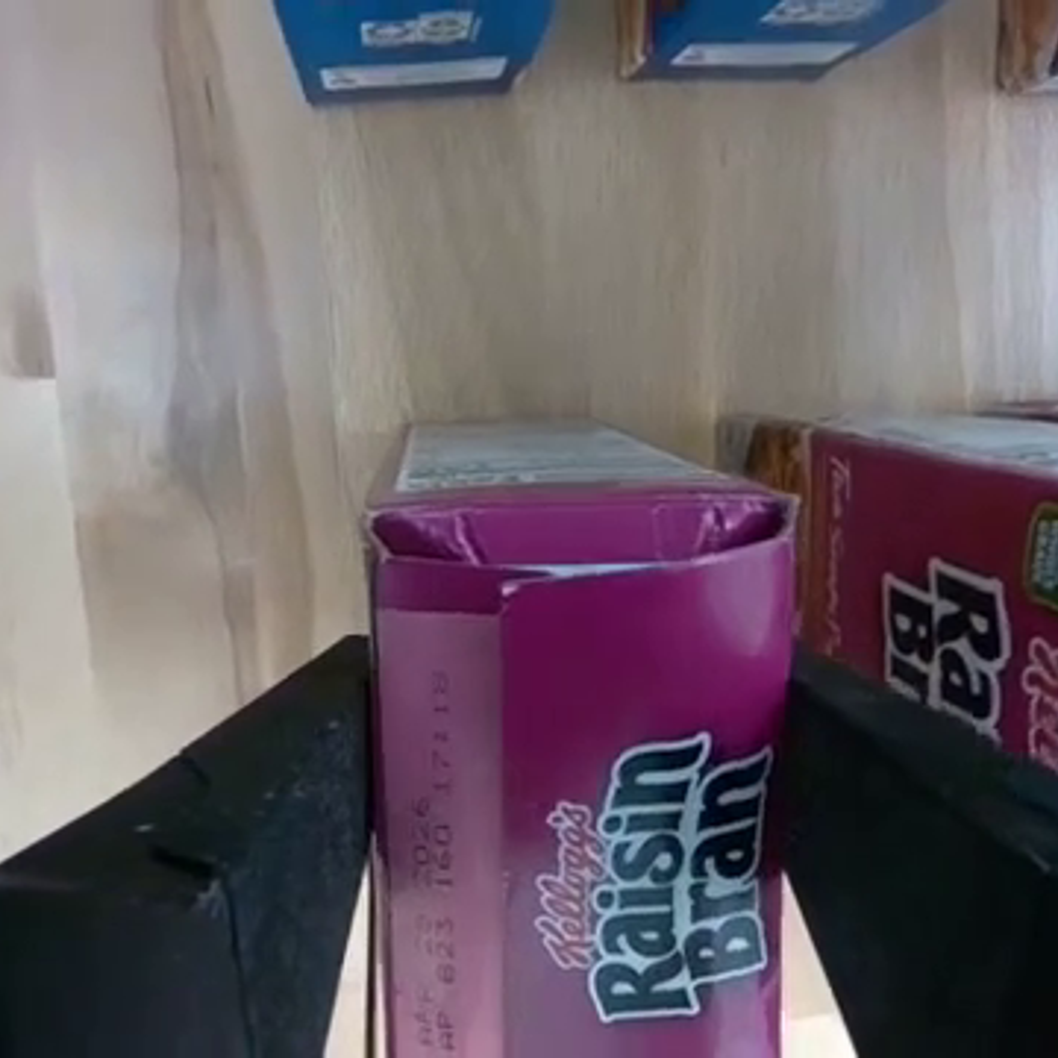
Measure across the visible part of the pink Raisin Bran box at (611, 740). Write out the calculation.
Actual size ≈ 3.9 cm
Edge pixels: (380, 740), (777, 740)
Apparent size = 777 − 380 = 397 px
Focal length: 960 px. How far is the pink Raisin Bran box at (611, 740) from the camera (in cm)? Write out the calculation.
Distance = focal length × actual size / apparent size = 960 × 3.9 / 397 = 9.4 cm
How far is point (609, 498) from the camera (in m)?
0.094
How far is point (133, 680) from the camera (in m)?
0.251
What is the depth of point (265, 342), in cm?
24.1
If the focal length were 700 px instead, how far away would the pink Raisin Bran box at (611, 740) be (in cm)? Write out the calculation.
Distance = focal length × actual size / apparent size = 700 × 3.9 / 397 = 6.9 cm
